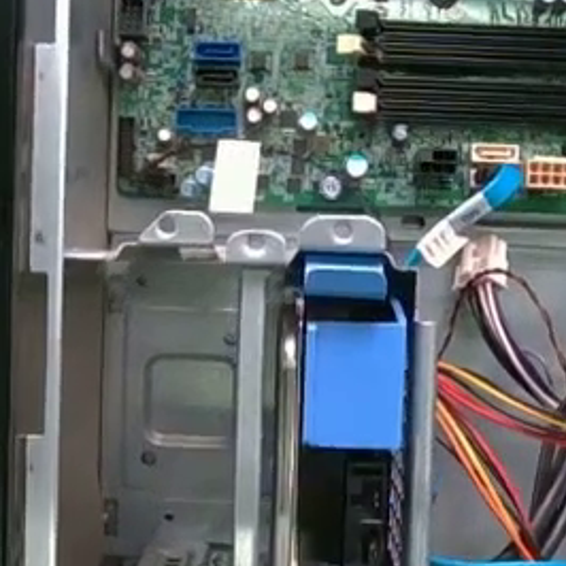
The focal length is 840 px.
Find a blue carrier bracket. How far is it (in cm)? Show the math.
Pixel: (354, 362)
Edge pixels: (355, 256), (355, 450)
Size in pixels = 450 − 256 = 194 px
Real size ≈ 4.1 cm
Distance = focal length × real size ÷ size in pixels = 840 × 4.1 ÷ 194 = 17.8 cm
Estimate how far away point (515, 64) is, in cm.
30.7
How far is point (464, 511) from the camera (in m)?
0.33
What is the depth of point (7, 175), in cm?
15.9
